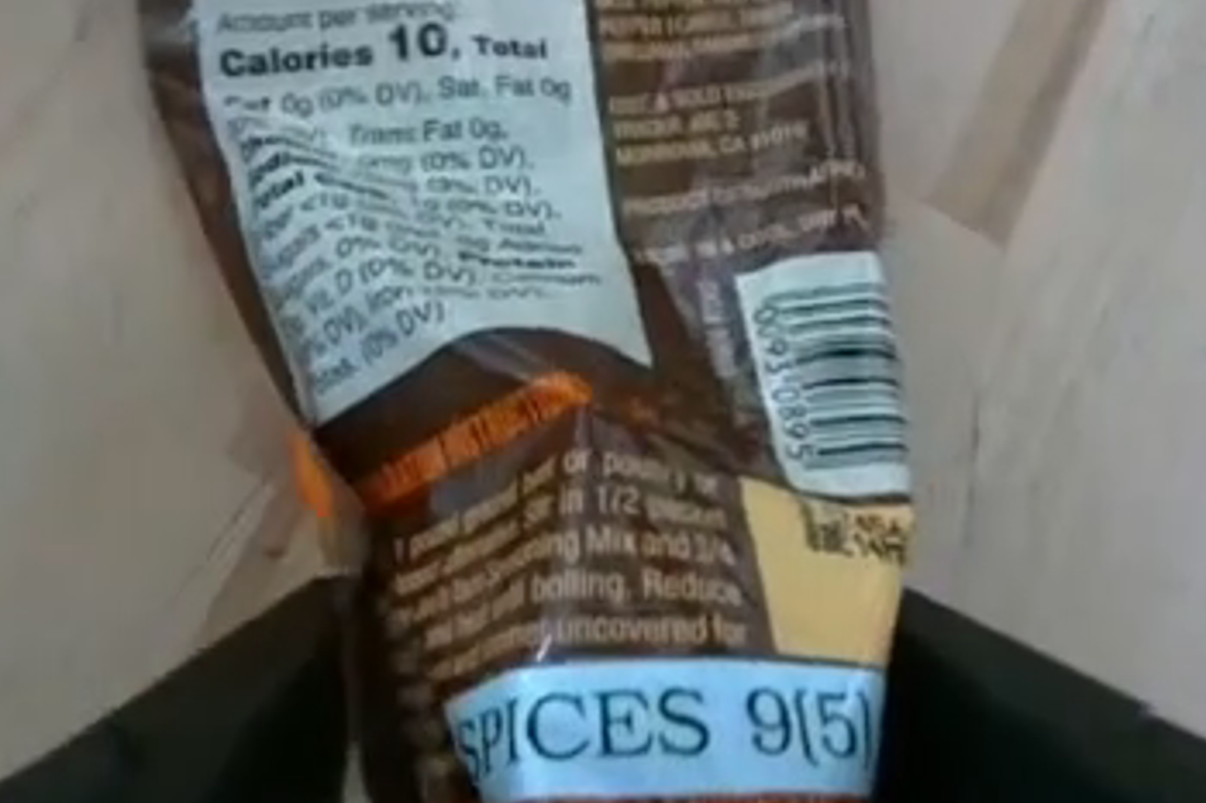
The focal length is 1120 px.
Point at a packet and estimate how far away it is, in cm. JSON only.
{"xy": [501, 1], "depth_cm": 10.3}
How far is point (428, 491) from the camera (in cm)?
8.8
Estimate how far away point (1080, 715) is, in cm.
7.5
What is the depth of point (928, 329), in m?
0.13
